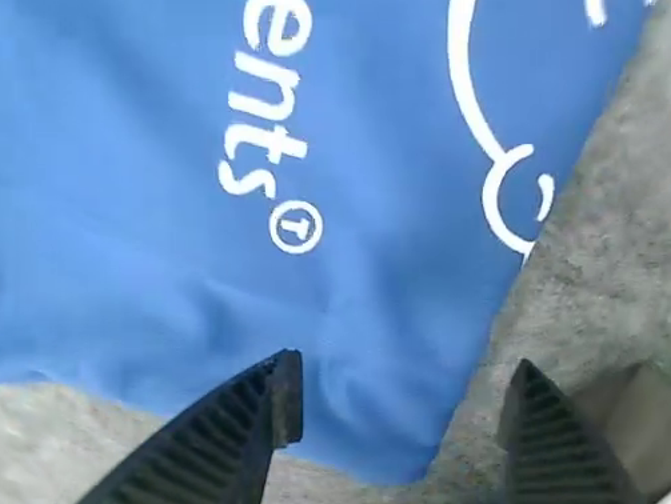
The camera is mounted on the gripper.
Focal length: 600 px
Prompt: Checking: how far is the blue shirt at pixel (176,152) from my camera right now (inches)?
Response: I'd estimate 6.2 inches.

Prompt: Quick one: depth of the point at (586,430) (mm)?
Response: I'd say 102 millimeters.

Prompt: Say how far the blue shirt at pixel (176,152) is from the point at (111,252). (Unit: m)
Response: About 0.037 meters.

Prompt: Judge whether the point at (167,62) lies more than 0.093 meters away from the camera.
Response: Yes.

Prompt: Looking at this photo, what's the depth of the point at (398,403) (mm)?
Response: Its depth is about 185 millimeters.

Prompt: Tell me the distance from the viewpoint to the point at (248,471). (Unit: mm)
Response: Looks like 99 millimeters.

